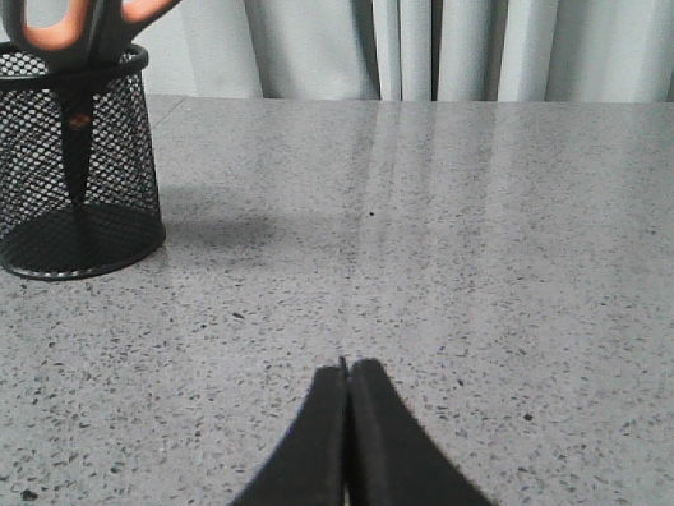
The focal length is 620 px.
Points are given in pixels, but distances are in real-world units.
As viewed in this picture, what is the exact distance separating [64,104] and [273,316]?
12.5 cm

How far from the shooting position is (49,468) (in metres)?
0.20

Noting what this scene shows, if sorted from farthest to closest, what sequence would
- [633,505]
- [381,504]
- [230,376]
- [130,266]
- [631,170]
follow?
[631,170], [130,266], [230,376], [633,505], [381,504]

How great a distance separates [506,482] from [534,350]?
7.0 cm

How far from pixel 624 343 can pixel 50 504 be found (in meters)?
0.22

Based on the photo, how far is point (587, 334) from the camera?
0.854 feet

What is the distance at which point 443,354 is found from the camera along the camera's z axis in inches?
9.82

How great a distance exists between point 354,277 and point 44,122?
0.497ft

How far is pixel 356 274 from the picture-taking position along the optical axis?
305 mm

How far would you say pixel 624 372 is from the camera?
0.784ft

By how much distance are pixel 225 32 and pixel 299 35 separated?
71 mm

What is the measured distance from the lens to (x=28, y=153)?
27.2 cm

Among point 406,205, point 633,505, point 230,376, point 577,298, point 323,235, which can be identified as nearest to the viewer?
point 633,505

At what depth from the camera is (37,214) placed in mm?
286

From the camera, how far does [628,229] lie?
1.128ft

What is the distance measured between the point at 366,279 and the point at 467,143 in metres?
0.21

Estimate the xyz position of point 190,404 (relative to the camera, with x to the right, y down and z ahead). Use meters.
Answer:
(-0.052, 0.054, 0.226)

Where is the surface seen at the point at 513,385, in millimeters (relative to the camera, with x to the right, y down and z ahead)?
(66, 49, 233)

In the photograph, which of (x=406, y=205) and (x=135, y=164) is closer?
(x=135, y=164)

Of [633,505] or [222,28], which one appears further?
[222,28]

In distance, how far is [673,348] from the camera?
25.2cm

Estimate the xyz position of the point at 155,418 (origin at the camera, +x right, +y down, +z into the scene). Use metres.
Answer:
(-0.063, 0.057, 0.221)

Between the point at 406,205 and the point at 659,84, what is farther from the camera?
the point at 659,84
